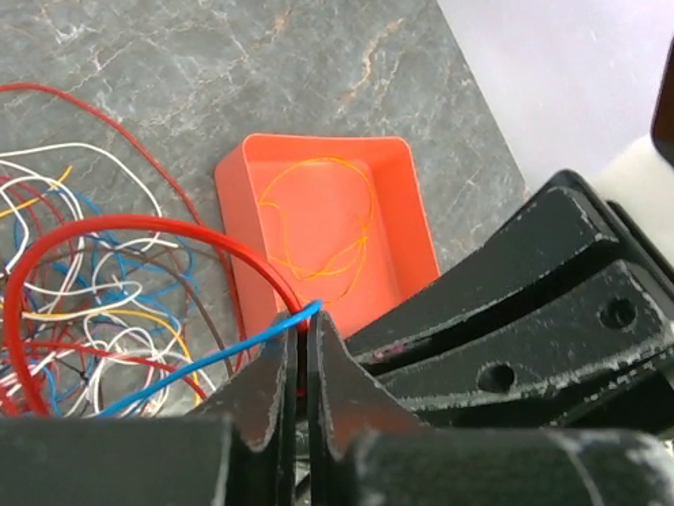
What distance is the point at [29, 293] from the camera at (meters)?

Depth: 0.34 m.

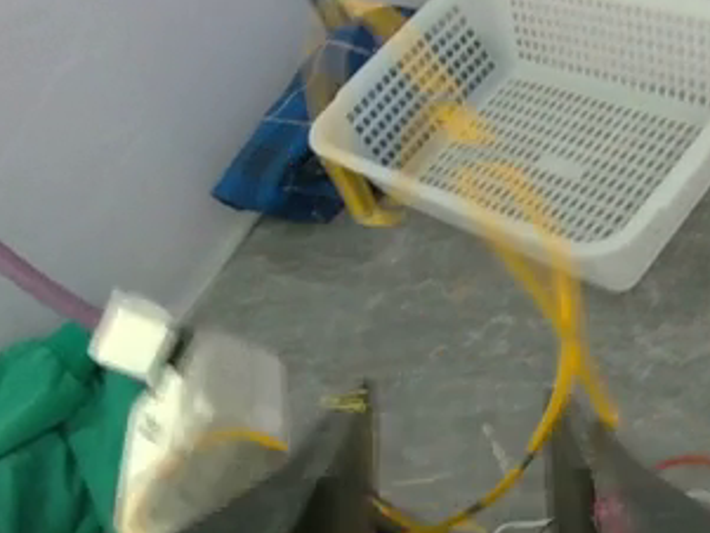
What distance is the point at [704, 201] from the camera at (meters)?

Depth: 0.72 m.

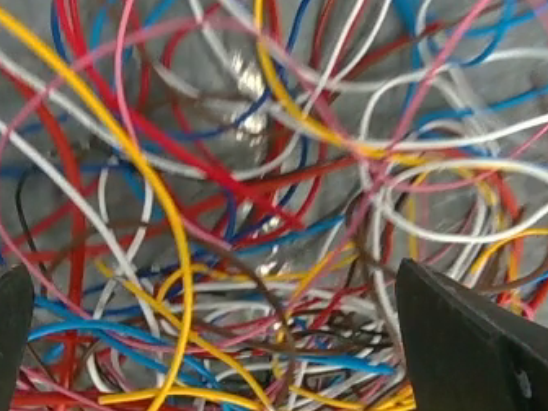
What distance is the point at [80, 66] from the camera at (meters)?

Depth: 0.18 m.

